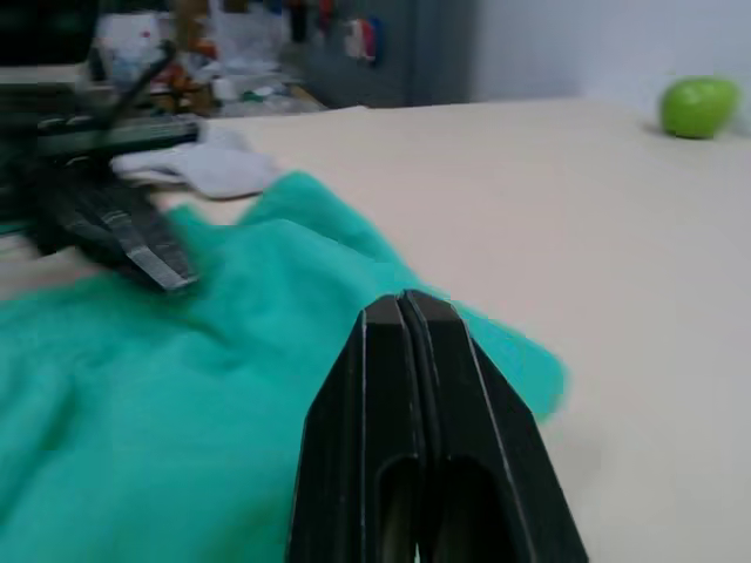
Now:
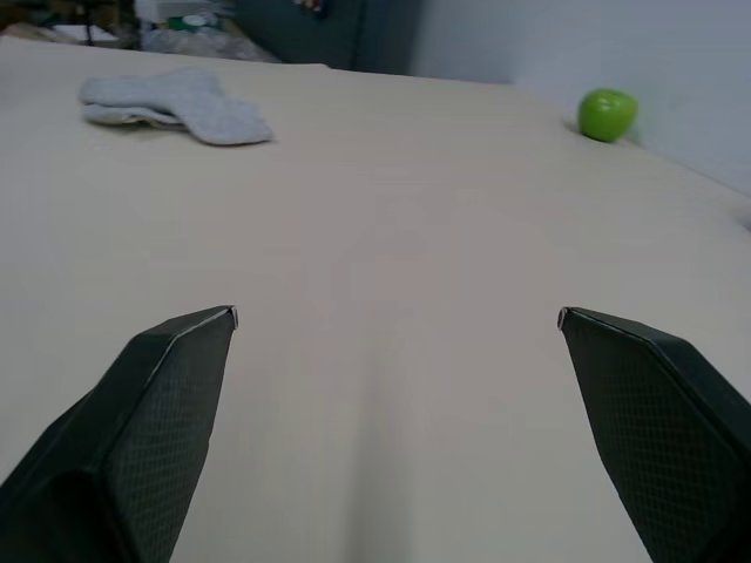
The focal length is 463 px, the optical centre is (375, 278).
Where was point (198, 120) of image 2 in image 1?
[202, 176]
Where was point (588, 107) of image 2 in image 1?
[671, 102]
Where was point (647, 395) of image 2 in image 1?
on the gripper
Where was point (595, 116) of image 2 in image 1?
[682, 112]
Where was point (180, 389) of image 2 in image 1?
on the gripper
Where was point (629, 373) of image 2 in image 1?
on the gripper
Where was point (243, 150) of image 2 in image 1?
[249, 202]
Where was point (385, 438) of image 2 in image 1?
out of view
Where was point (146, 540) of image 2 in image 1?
on the gripper
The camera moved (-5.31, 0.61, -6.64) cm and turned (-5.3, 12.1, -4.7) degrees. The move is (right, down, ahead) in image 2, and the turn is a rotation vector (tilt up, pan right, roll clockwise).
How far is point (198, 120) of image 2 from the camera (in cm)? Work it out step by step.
In image 1: (202, 176)
Lens distortion: small
Without the rotation = (202, 176) rotated by (5.3, -12.1, 4.7) degrees = (85, 95)
Shift in x = 85 - 198 = -113 px
Pixels from centre = 85 - 375 = -290 px
Depth = (focal length * move right - pixels from centre * move ahead) / shift = (463 * (-5.31) - (-290) * (-6.64)) / (-113) = (-2458.53 - 1925.6) / (-113) = -4384.13 / (-113) = 38.8 cm
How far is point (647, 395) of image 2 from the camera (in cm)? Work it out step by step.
In image 1: it moves with the camera, so can't triangulate
Depth: about 7.2 cm
